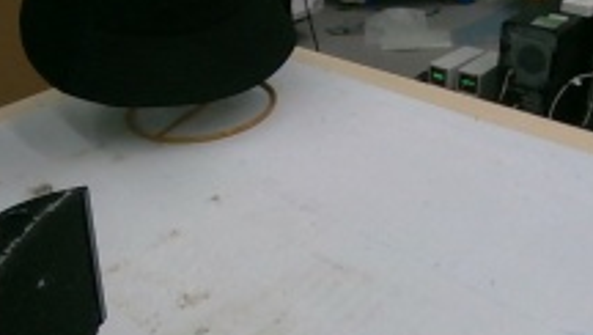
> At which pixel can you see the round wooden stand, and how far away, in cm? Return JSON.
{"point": [201, 124], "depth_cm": 60.5}
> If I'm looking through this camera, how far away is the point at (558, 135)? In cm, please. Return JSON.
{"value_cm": 53.1}
